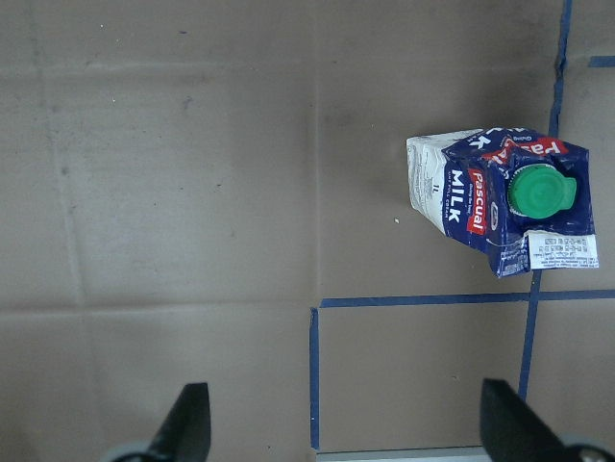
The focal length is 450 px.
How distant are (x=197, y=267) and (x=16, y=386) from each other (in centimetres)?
24.9

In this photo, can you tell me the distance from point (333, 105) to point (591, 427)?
1.570 feet

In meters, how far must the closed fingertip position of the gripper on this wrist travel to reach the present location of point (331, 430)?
0.39

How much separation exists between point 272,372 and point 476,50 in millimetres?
387

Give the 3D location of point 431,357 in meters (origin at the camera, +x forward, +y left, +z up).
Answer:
(0.494, -0.135, -0.140)

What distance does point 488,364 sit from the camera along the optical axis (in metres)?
0.50

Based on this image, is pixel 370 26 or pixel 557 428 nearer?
pixel 370 26

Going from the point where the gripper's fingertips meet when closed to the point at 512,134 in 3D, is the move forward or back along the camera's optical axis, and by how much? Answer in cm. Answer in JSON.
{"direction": "forward", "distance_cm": 13.6}

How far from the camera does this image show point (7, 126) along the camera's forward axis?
1.386 feet

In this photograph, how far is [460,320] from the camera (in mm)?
484

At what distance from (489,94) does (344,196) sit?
0.552 ft

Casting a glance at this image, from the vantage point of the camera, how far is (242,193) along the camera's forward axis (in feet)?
1.46

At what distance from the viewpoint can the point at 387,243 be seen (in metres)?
0.46

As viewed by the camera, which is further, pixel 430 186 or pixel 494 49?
pixel 494 49

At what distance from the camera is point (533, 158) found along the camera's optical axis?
0.26 metres

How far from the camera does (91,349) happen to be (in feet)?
1.58

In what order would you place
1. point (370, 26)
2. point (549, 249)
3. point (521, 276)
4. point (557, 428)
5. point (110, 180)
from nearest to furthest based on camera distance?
point (549, 249) → point (370, 26) → point (110, 180) → point (521, 276) → point (557, 428)

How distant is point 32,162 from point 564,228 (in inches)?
17.98

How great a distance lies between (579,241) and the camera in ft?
0.87

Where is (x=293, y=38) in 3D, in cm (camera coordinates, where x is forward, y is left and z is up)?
(41.0, 1.5, 17.6)

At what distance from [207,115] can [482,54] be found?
0.869 feet

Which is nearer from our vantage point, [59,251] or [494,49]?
[494,49]

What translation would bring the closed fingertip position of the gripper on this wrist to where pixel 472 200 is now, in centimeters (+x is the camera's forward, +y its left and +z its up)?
(14.6, -10.0, 7.8)

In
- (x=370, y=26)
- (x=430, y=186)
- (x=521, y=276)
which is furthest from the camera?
(x=521, y=276)

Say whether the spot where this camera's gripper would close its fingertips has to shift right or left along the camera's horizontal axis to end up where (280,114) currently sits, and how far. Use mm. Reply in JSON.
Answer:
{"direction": "left", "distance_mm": 40}

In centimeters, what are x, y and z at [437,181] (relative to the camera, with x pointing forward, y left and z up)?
(34.1, -9.8, 3.8)

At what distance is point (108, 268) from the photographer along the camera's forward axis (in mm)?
459
